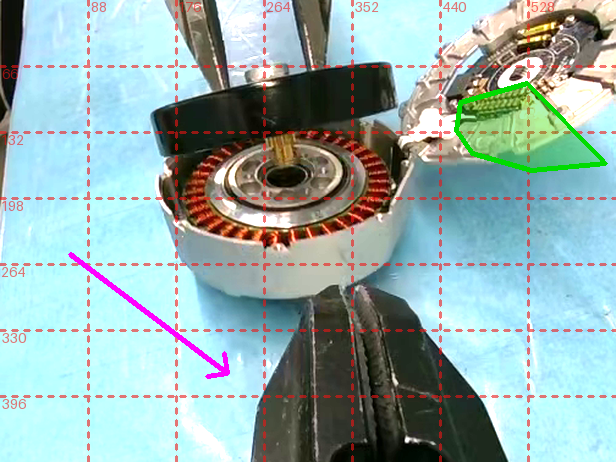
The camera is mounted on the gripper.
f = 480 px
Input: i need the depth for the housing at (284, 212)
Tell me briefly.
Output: Seen from the camera, the housing at (284, 212) lies at a depth of 0.158 meters.
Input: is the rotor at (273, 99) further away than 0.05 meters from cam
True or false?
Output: true
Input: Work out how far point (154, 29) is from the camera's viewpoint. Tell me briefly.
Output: From the viewpoint of this photo, point (154, 29) is 0.286 meters away.
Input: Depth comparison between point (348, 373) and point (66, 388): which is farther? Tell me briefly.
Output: Of the pair point (348, 373) and point (66, 388), the one farther out is point (66, 388).
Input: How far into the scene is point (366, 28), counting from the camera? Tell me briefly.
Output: Point (366, 28) is at a depth of 0.267 meters.
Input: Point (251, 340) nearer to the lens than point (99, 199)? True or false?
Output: true
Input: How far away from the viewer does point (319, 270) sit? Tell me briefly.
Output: Point (319, 270) has a depth from the camera of 0.154 meters.
